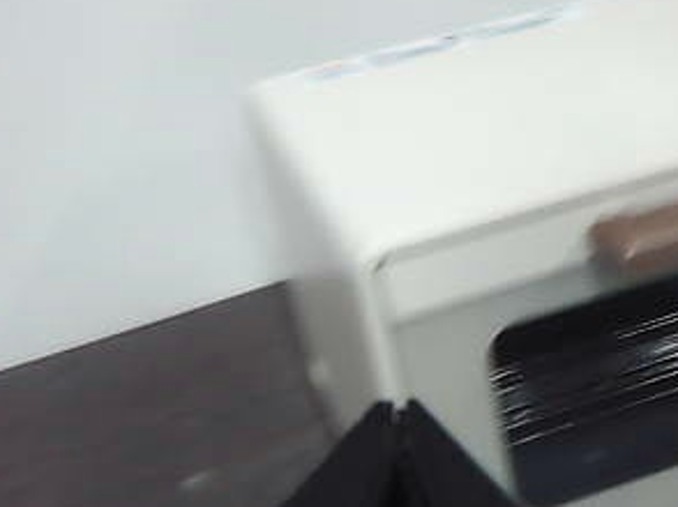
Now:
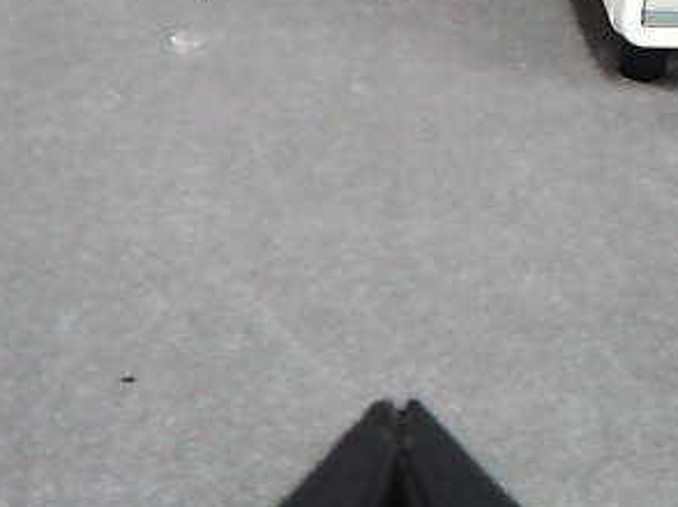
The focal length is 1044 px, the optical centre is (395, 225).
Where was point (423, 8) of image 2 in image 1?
out of view
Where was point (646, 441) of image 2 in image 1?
out of view
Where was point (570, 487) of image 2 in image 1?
out of view
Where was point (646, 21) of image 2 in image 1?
out of view
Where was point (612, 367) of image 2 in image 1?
out of view
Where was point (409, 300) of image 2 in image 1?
out of view
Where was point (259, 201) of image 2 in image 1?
out of view
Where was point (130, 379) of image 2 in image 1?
out of view
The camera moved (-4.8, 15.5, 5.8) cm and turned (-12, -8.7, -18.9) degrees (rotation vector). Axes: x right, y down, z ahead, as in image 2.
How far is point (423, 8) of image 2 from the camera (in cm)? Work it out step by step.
In image 1: out of view, so can't triangulate
Depth ~ 46.0 cm
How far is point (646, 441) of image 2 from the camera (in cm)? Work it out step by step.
In image 1: out of view, so can't triangulate
Depth ~ 26.4 cm
